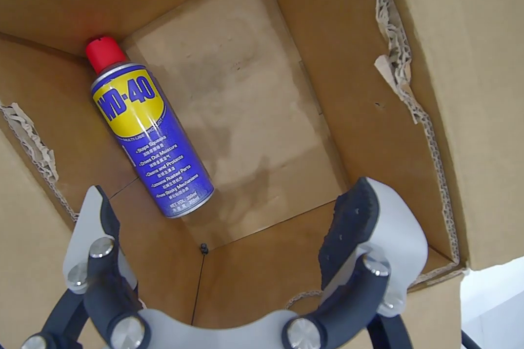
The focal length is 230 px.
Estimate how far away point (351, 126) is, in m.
0.224
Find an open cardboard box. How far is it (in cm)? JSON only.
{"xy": [21, 201], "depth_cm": 14.5}
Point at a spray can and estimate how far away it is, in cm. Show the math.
Location: (149, 132)
Edge pixels: (94, 39), (195, 210)
Size in pixels = √((195 - 94)² + (210 - 39)²) = 199 px
True size ≈ 19.4 cm
Depth = focal length × true size / size in pixels = 230 × 19.4 / 199 = 22.4 cm
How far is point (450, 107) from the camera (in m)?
0.127
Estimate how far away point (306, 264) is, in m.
0.228
